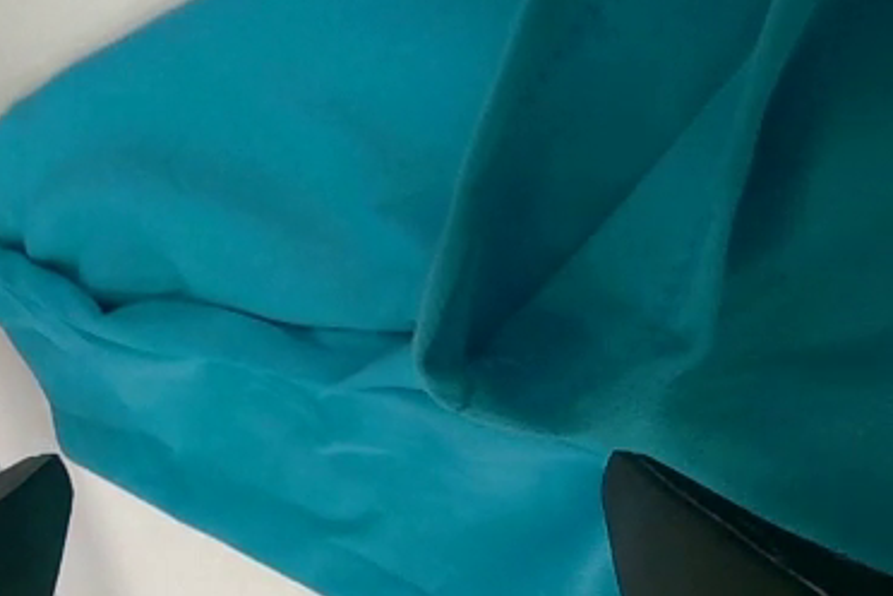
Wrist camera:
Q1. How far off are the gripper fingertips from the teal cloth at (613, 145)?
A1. 7.2 cm

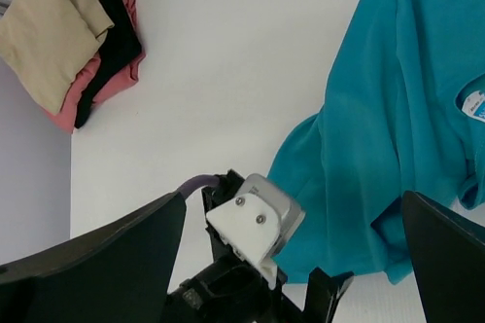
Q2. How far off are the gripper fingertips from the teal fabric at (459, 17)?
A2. 32.6 cm

